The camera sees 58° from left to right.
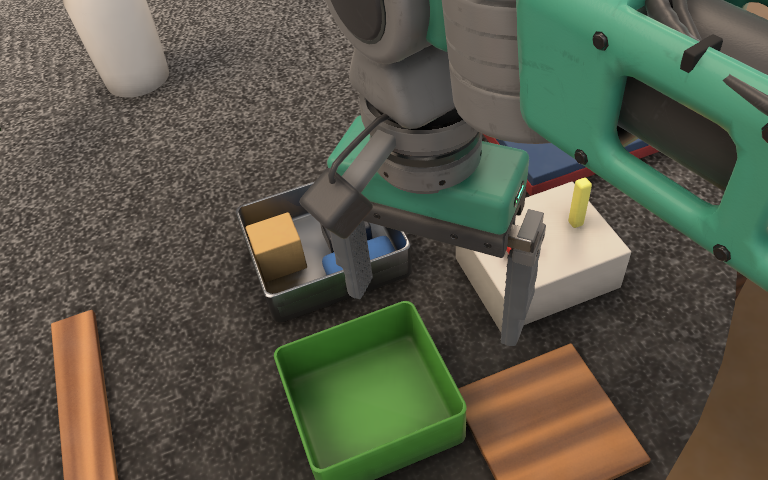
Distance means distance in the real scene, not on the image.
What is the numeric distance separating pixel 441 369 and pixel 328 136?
1.343 ft

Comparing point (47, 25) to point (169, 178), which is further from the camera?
point (47, 25)

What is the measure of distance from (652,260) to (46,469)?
0.641 m

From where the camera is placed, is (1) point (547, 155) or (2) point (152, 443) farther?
(1) point (547, 155)

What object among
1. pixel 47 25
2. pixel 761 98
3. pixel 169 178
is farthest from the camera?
pixel 47 25

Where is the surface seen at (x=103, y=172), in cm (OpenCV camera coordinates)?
(-36.8, -8.9, 90.9)

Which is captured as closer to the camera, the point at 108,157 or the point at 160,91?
the point at 108,157

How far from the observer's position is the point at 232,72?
1032 mm

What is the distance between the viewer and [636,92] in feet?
0.702

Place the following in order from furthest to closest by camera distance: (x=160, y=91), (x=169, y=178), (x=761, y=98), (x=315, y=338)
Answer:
(x=160, y=91)
(x=169, y=178)
(x=315, y=338)
(x=761, y=98)

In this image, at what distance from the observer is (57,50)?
1.108 metres

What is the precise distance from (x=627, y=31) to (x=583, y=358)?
0.526m

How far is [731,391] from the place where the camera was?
1.430 m

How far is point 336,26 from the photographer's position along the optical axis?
1090 millimetres

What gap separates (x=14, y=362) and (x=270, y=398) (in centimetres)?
28.2

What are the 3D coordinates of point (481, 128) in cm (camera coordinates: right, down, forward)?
(3.8, -4.4, 27.4)

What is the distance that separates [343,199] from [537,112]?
0.117 metres

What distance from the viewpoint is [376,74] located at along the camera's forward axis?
33.5 cm

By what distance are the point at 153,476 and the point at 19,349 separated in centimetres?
22.8

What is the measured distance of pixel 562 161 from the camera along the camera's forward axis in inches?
31.88

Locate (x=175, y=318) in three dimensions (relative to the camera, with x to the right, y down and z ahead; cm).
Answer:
(-22.4, 8.5, 74.6)

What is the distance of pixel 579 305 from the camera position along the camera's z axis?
716 millimetres

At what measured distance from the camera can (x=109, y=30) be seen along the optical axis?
924 millimetres
